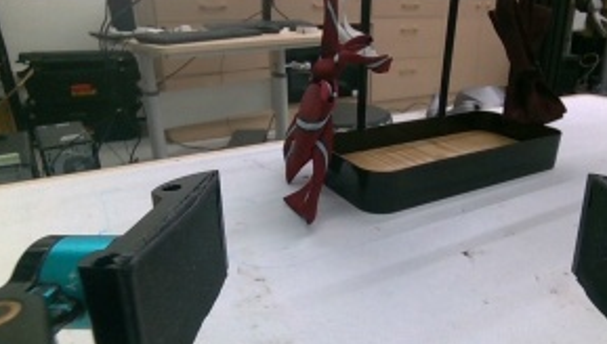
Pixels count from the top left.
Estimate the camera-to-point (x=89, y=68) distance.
2.54 meters
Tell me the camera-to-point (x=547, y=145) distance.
0.35 meters
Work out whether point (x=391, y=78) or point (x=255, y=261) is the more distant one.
Point (x=391, y=78)
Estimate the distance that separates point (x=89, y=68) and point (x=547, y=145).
2.61 meters
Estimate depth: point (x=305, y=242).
0.27 meters
